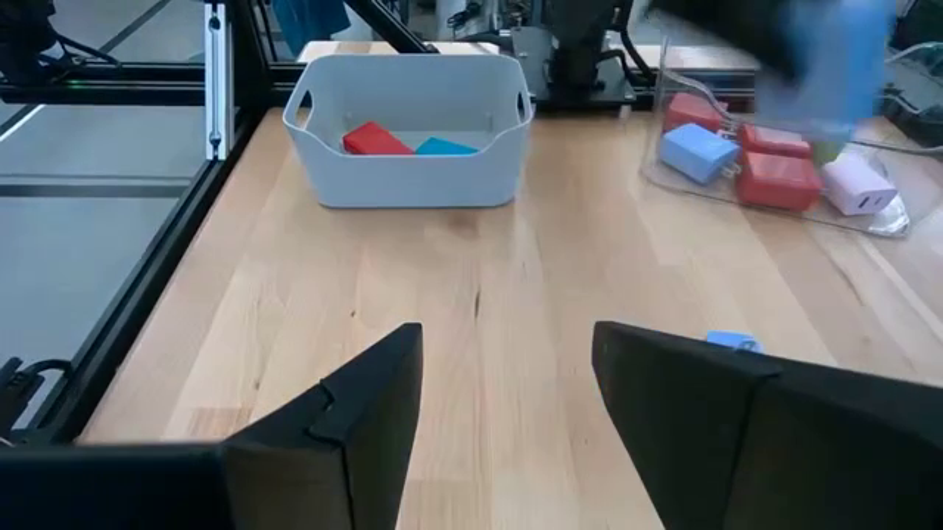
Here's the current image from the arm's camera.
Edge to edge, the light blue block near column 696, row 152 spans 6.0 cm.
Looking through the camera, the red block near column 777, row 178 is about 41.1 cm away.
